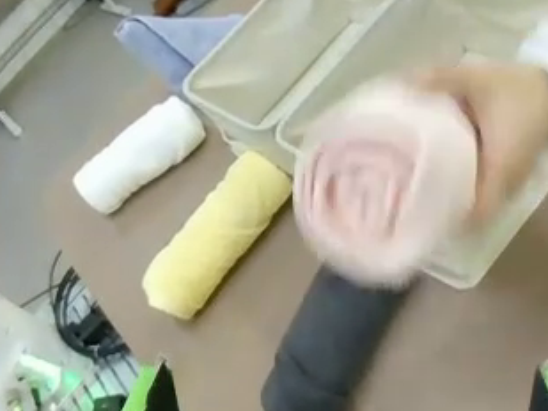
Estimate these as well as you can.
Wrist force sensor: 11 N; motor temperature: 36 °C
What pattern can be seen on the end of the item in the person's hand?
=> Its end shows a swirl of rolled-up layers.
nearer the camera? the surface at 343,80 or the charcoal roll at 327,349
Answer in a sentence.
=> In the depth comparison of the surface at 343,80 and the charcoal roll at 327,349, the closer one is the charcoal roll at 327,349.
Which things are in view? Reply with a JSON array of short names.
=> ["white roll", "yellow roll", "pink roll", "dark grey roll", "blue cloth", "beige bins", "person's hand", "black cables", "brown tabletop"]
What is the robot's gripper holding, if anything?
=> Nothing
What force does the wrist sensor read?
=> 11 N
